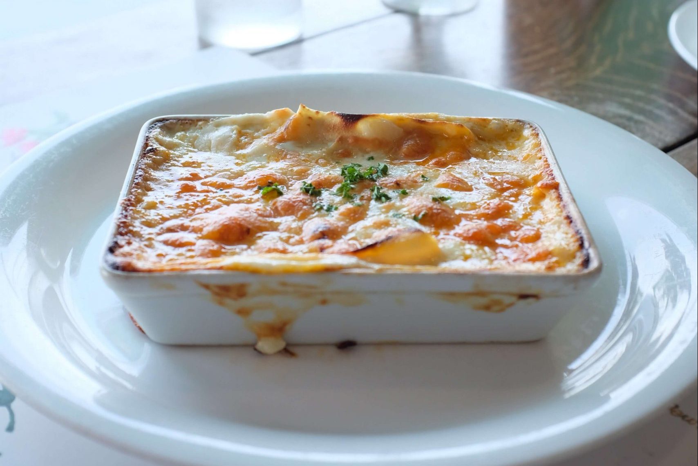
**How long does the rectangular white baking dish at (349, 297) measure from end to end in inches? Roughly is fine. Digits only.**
6

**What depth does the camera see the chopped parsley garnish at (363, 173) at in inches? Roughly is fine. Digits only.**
15

